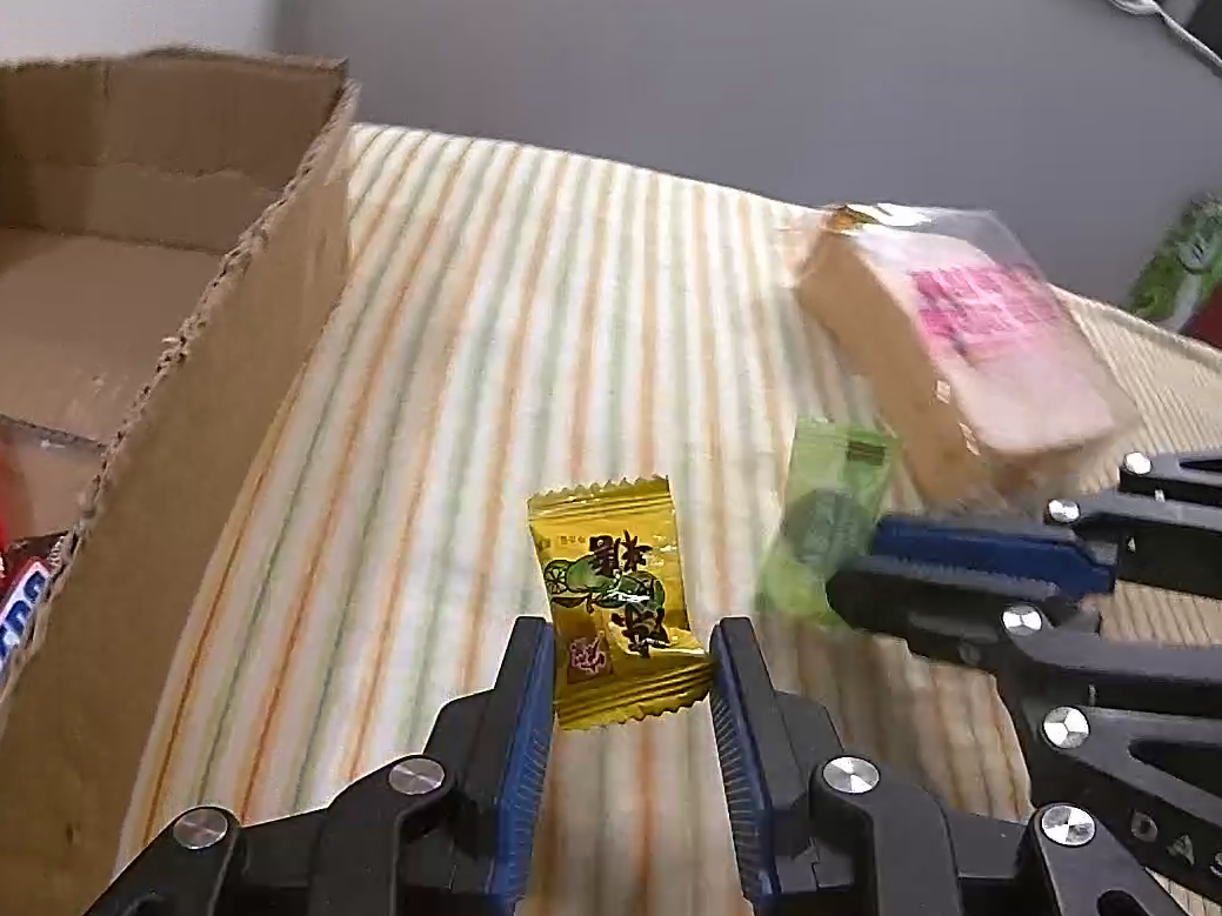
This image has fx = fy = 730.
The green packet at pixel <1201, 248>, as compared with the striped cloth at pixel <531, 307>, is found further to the right in the image.
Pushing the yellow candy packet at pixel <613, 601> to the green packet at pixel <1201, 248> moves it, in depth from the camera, farther
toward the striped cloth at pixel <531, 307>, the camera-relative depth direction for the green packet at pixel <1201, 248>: closer
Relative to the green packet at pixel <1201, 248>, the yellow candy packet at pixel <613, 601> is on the left in the image.
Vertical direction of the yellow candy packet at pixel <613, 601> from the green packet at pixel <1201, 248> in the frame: down
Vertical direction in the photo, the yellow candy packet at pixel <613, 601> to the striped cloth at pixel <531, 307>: up.
